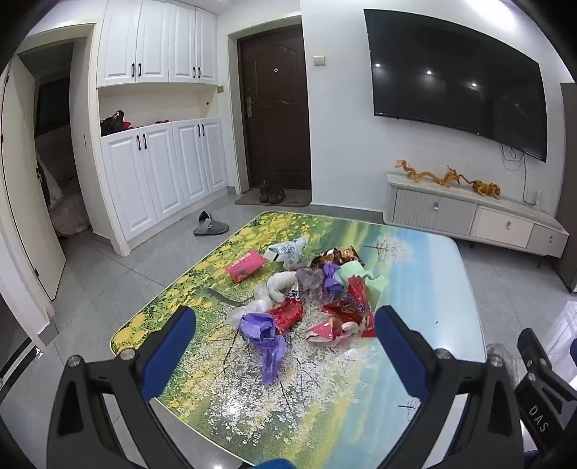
1. how far away is the spot at 271,398 from the camera in this shot
1. 12.0 inches
2. 8.4 inches
2
2. how far away is the spot at 465,271 from the camera in this shot
1. 26.8 inches
2. 7.8 inches
3. 14.5 inches
4. 49.6 inches
3
3. how far away is the spot at 184,76 from the camera in this shot
1. 59.5 inches
2. 27.2 inches
1
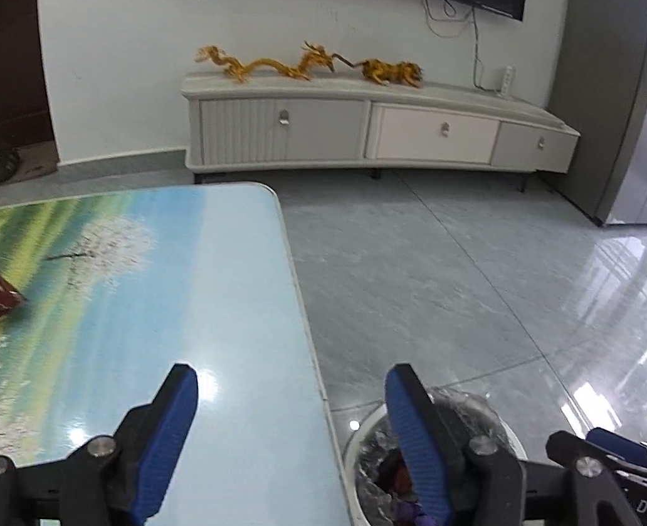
4. how far away is the spot at 421,116 from the camera in this shot
1. 14.6 inches
2. 22.4 inches
3. 53.0 inches
4. 34.4 inches
3
5. how far away is the spot at 39,410 from the camera in this shot
1. 14.9 inches
2. 8.0 inches
2
6. how far away is the spot at 423,256 from the camera in this shot
1. 25.2 inches
2. 88.9 inches
3. 47.3 inches
3
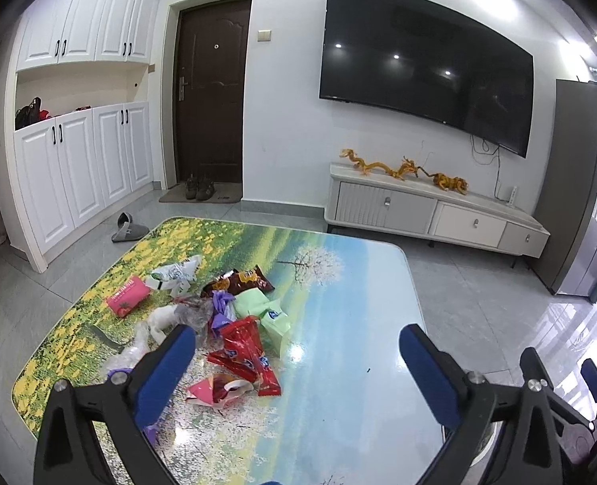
7. how far away is the spot at 349,371 from the camera in this shot
1. 19.8 inches
2. 10.3 inches
3. 38.1 inches
2
8. how far away is the spot at 494,182 from the camera in this shot
1. 29.2 inches
2. 53.6 inches
2
9. how far away is the spot at 115,324 from the camera in this shot
1. 5.0 inches
2. 10.9 inches
2
